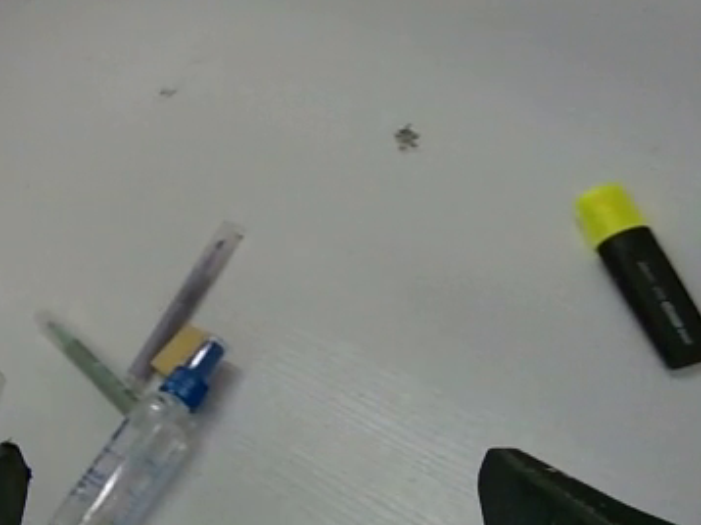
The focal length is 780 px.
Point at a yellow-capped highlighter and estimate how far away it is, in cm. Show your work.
Location: (613, 226)
Endpoints: (621, 291), (668, 262)
Size in pixels = √((668 - 621)² + (291 - 262)²) = 55 px
Real size ≈ 2.5 cm
Distance = focal length × real size / size in pixels = 780 × 2.5 / 55 = 35.5 cm
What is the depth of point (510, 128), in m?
0.456
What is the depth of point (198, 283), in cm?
46.7
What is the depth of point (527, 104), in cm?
46.2
